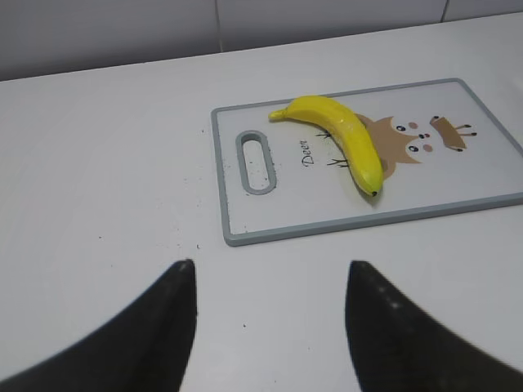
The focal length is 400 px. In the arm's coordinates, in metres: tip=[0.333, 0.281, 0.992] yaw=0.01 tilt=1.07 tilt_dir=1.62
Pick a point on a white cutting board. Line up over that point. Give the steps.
White cutting board: at (315, 199)
Where the gripper would land: below the image
Gap right in the image ≈ 0.040 m
Gap up in the image ≈ 0.224 m
Image right, in the arm's axes = (cos(yaw), sin(yaw)) = (cos(0.01), sin(0.01)) = (1.000, 0.010)
Image up, in the arm's axes = (-sin(yaw), cos(yaw)) = (-0.010, 1.000)
Move = gap right · image right + gap up · image up = 0.040 · (1.000, 0.010) + 0.224 · (-0.010, 1.000) = (0.038, 0.224) m
Goal = tip + move = (0.333, 0.281) + (0.038, 0.224) = (0.371, 0.505) m
Length of the move = √(0.038² + 0.224²) = 0.227 m
Lined up already (within 0.02 m)? 0.227 ≥ 0.02, so no
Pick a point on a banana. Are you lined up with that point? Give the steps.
Banana: at (324, 112)
Where the gripper would land: below the image
Gap right in the image ≈ 0.059 m
Gap up in the image ≈ 0.344 m
Image right, in the arm's axes = (cos(yaw), sin(yaw)) = (cos(0.01), sin(0.01)) = (1.000, 0.010)
Image up, in the arm's axes = (-sin(yaw), cos(yaw)) = (-0.010, 1.000)
Move = gap right · image right + gap up · image up = 0.059 · (1.000, 0.010) + 0.344 · (-0.010, 1.000) = (0.056, 0.345) m
Goal = tip + move = (0.333, 0.281) + (0.056, 0.345) = (0.389, 0.626) m
Length of the move = √(0.056² + 0.345²) = 0.350 m
Lined up (within 0.02 m)? 0.350 ≥ 0.02, so no
